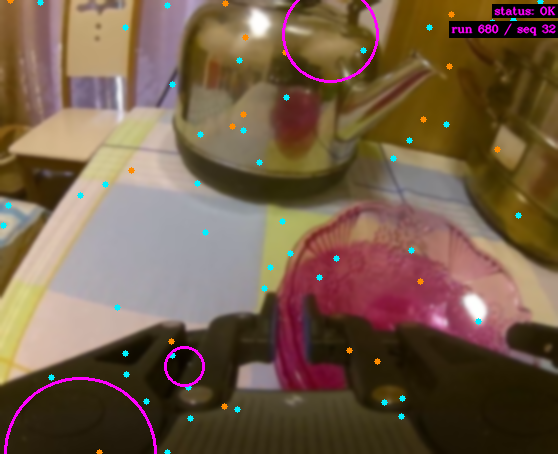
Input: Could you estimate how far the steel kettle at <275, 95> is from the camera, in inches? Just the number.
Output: 10.3
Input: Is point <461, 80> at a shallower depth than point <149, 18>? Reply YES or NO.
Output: YES
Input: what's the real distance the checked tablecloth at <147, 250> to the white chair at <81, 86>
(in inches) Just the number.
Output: 51.1
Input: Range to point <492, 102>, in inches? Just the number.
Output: 12.7
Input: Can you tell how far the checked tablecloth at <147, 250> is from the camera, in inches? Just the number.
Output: 10.2
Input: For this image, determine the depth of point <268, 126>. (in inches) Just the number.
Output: 11.0
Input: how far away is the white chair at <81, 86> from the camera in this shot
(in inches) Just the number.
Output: 44.6
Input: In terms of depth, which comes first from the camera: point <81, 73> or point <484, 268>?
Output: point <484, 268>
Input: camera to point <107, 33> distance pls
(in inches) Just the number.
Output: 37.7
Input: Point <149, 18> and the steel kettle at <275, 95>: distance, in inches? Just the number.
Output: 44.2
